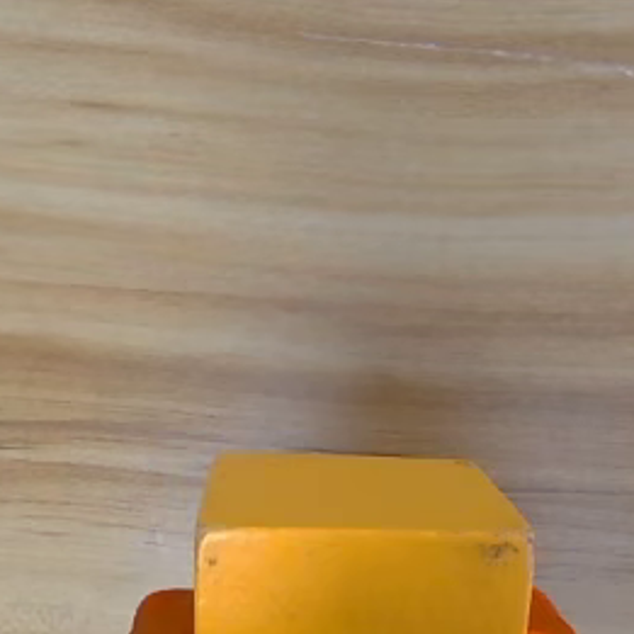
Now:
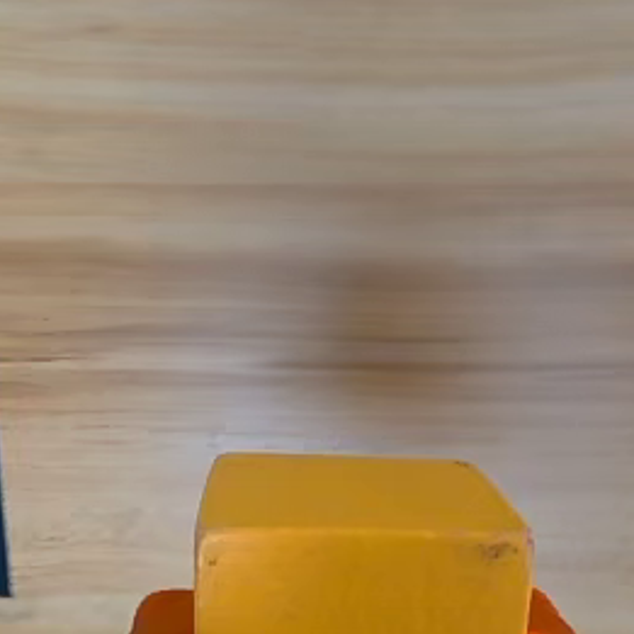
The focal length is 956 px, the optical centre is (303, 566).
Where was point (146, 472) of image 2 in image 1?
[85, 566]
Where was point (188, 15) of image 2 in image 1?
[155, 136]
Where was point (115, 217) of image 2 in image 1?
[73, 316]
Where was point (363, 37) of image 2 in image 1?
[319, 166]
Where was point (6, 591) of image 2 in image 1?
out of view
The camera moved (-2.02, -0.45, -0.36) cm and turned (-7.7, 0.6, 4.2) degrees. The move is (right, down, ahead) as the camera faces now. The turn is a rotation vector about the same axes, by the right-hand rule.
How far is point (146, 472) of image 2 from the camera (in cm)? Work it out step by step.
In image 1: (85, 566)
Lens distortion: small
Corrected for the turn = (85, 566) rotated by (7.7, -0.6, -4.2) degrees = (69, 453)
Disparity in x = 69 − 146 = -77 px
Pixels from centre = 69 − 303 = -234 px
Depth = (focal length × move right − pixels from centre × move ahead) ÷ disparity = (956 × (-2.02) − (-234) × (-0.36)) ÷ (-77) = (-1931.12 − 84.24) ÷ (-77) = -2015.36 ÷ (-77) = 26.2 cm
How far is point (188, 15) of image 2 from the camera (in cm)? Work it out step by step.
In image 1: (155, 136)
Lens distortion: too large to triangulate
Depth by eye ≈ 21.8 cm
